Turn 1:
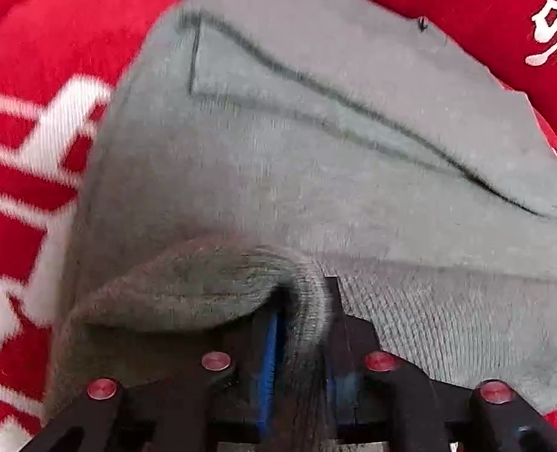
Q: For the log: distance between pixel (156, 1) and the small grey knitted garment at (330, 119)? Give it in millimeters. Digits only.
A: 145
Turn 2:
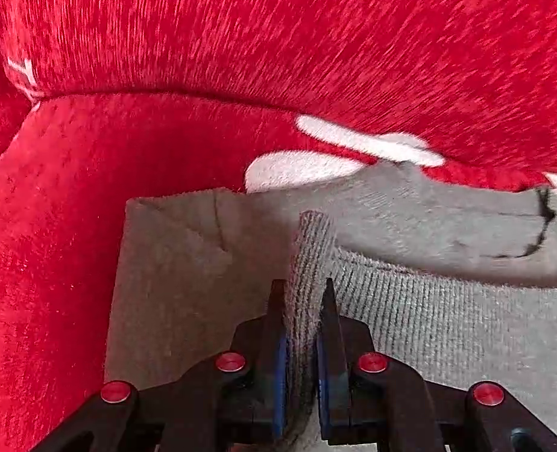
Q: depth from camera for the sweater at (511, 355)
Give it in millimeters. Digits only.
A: 145
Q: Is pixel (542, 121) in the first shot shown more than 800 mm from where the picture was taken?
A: no
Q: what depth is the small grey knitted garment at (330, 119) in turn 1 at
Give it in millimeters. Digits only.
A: 187
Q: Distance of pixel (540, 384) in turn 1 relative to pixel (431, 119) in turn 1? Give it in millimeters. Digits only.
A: 182
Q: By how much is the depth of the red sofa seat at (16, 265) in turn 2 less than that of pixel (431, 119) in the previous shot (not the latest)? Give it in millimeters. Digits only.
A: 71
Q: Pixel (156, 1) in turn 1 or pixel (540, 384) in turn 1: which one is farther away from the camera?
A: pixel (156, 1) in turn 1
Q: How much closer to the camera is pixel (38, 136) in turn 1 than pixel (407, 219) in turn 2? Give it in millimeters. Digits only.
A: 51
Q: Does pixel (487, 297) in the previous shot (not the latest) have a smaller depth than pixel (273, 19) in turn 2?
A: no
